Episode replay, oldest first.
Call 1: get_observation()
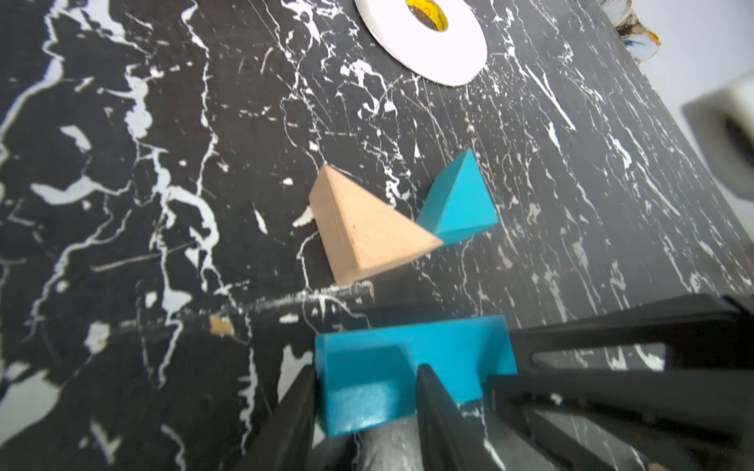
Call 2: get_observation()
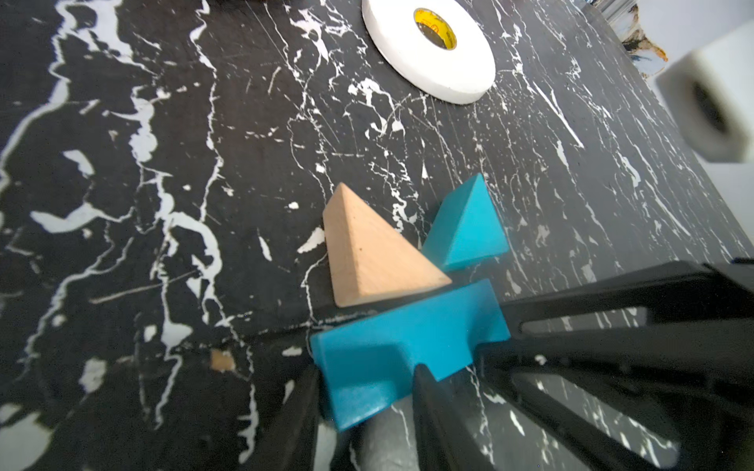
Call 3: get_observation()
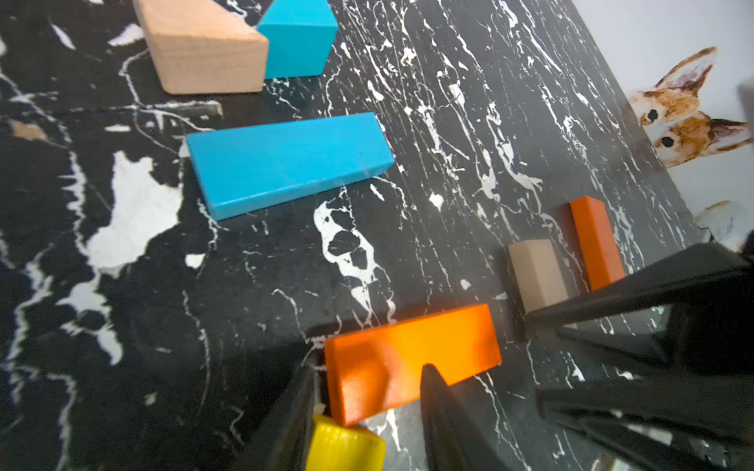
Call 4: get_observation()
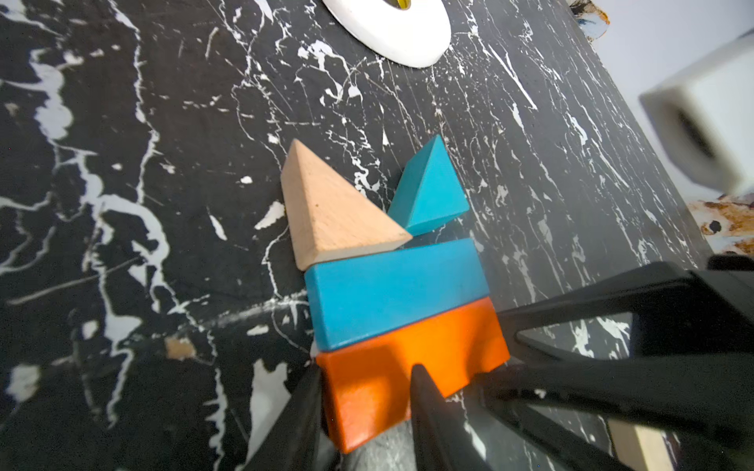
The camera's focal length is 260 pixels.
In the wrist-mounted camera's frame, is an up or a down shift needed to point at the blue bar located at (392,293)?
up
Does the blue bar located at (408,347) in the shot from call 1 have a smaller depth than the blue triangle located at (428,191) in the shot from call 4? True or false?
True.
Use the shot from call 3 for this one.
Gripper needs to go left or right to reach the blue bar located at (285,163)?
left
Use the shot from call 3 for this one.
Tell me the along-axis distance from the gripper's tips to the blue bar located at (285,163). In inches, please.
2.0
